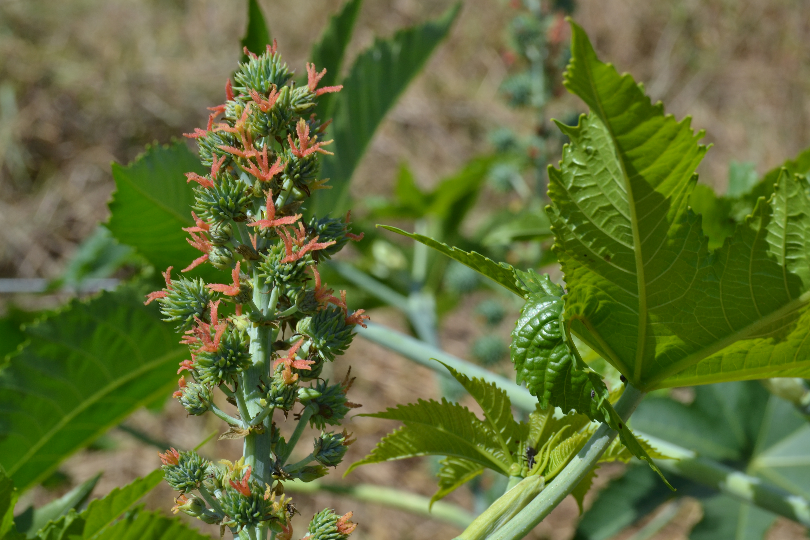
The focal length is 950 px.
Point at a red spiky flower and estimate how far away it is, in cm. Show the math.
Pixel: (271, 215)
Opposite edges: (248, 223), (300, 218)
Apparent span = sqrt((300 - 248)^2 + (223 - 218)^2) = 52 px
Real span ≈ 1.5 cm
Depth = focal length * real span / apparent span = 950 * 1.5 / 52 = 27.4 cm
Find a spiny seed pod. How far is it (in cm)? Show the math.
Pixel: (186, 302)
Opposite edges: (164, 320), (206, 286)
Apparent span = sqrt((206 - 164)^2 + (320 - 286)^2) = 54 px
Real span ≈ 1.6 cm
Depth = focal length * real span / apparent span = 950 * 1.6 / 54 = 28.1 cm
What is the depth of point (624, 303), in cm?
28.5
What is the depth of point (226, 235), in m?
0.28
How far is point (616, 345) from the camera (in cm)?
29.3
